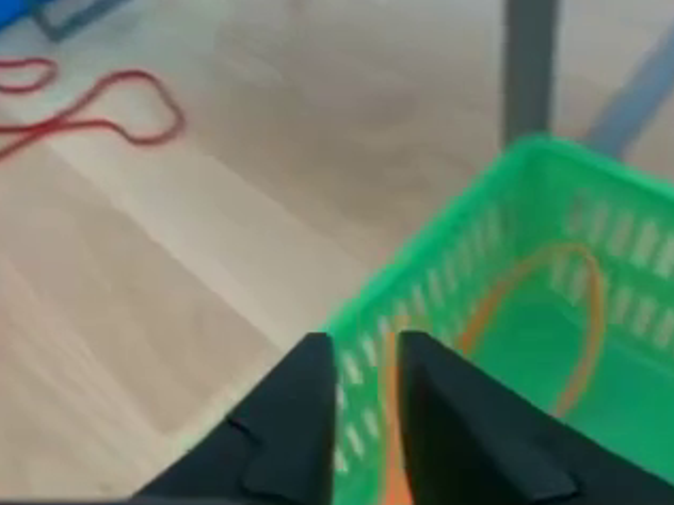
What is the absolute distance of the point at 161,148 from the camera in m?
0.319

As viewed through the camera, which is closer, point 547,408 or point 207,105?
point 547,408

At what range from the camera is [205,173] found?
0.304m

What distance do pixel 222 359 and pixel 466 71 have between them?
0.184 metres

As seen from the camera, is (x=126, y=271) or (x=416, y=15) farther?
(x=416, y=15)

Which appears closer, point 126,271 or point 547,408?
point 547,408

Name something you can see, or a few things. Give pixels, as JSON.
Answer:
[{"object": "orange rubber band", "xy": [549, 329]}]

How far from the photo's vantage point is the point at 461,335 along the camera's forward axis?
0.708 ft

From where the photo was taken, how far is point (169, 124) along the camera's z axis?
1.087 feet

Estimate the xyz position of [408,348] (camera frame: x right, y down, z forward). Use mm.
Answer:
(10, 14, 102)

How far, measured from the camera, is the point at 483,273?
0.213 metres

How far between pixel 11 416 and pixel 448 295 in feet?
0.506

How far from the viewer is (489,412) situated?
7.7cm

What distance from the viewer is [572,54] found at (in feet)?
1.076

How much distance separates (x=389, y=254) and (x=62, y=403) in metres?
0.128

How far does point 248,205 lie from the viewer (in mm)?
287

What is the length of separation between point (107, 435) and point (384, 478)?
9.2cm

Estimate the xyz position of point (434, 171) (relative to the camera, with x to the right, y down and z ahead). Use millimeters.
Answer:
(39, -34, 287)
